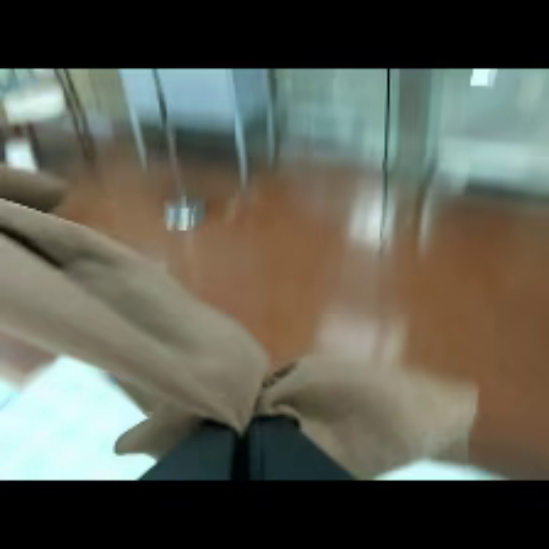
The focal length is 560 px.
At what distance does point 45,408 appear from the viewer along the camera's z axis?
972 mm

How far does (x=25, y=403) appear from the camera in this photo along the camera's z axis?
98.5cm

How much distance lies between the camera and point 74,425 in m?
0.933

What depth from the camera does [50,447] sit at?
90.4cm

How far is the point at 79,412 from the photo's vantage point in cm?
95.3

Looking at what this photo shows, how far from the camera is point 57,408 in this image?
96.8cm

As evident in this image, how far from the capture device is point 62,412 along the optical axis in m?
0.957
